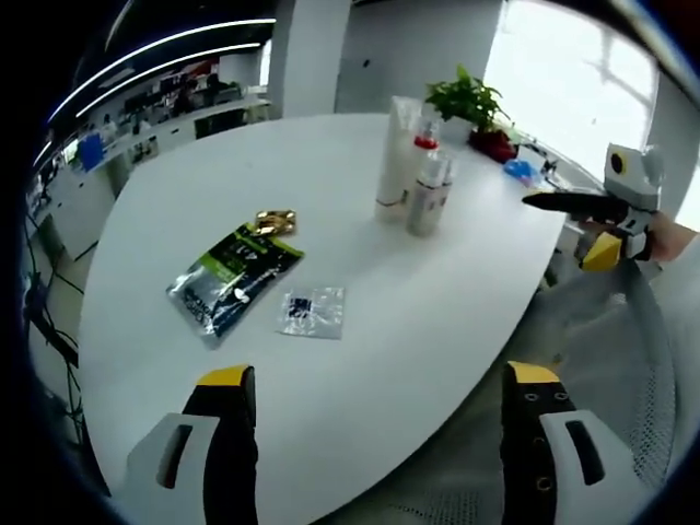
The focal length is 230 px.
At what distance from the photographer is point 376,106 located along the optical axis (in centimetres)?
248.5

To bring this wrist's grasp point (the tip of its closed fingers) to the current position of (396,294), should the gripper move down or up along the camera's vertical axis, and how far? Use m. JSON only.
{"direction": "up", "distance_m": 0.023}

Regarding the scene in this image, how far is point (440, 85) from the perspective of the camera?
0.753m

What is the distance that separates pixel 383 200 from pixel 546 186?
0.931 meters

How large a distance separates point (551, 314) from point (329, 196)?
39.4cm

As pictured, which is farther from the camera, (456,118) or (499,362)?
(456,118)

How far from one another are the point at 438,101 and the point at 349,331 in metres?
1.051

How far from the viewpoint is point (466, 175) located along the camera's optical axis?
584 millimetres

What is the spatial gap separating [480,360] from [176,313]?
0.336 m

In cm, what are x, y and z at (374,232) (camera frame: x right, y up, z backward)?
(0.3, 5.3, -32.9)

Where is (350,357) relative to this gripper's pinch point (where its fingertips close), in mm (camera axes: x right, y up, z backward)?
(-17, -28, -74)

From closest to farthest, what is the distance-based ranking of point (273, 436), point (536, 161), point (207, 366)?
1. point (273, 436)
2. point (207, 366)
3. point (536, 161)

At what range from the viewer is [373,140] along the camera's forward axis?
686 millimetres

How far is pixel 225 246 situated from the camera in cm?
26.4

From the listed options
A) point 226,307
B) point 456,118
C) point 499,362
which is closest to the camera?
point 226,307

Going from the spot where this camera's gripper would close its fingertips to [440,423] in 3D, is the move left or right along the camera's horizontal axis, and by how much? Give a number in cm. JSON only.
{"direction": "right", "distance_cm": 6.1}

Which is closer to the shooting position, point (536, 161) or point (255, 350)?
point (255, 350)

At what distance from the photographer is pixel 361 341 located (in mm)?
211

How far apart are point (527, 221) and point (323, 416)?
22.04 inches

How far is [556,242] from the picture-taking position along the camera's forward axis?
418 mm

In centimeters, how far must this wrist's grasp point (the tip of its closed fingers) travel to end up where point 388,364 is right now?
8.4

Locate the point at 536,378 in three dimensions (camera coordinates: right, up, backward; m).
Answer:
(0.069, -0.046, -0.071)

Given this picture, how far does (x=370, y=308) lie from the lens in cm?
23.8

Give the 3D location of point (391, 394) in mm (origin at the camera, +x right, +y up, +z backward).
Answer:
(16, -107, -179)

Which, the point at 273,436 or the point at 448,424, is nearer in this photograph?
the point at 273,436

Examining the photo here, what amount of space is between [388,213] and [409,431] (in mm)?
283

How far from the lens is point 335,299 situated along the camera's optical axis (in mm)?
239
